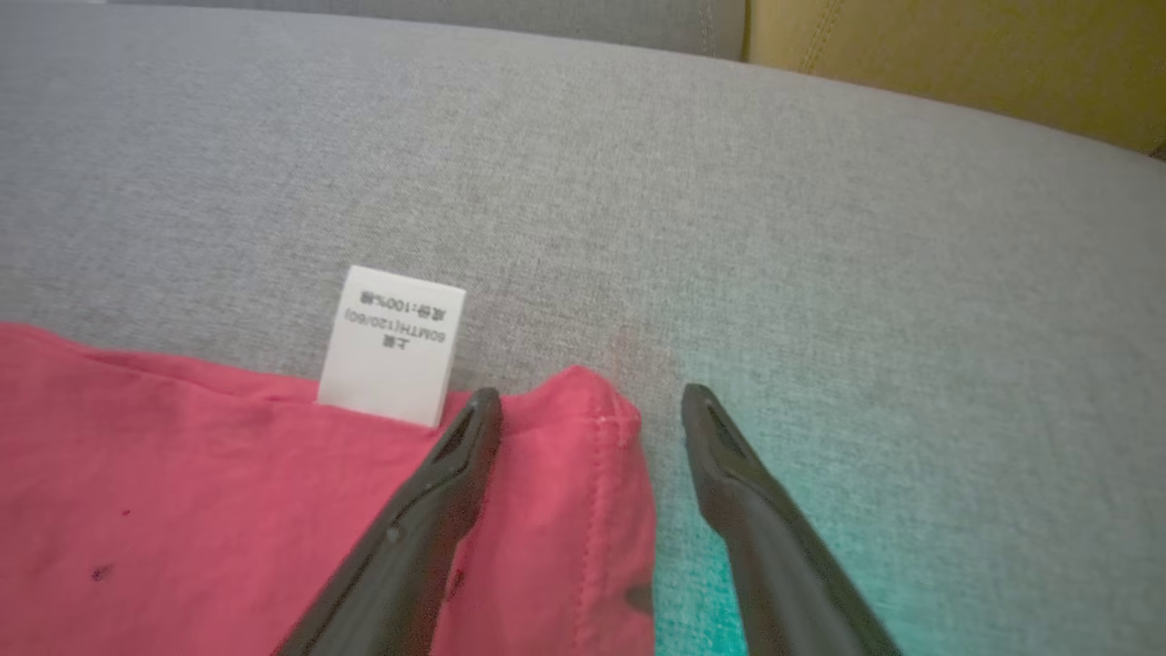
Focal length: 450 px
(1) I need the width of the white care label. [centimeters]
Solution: 2.7 centimetres
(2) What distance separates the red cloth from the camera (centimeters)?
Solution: 9.4 centimetres
